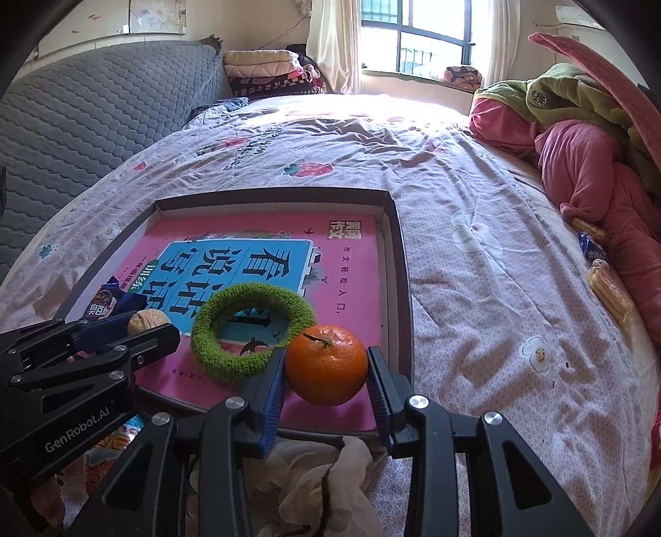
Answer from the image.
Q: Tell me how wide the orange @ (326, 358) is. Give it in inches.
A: ~1.4 in
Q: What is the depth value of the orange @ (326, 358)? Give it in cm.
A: ~10.0 cm
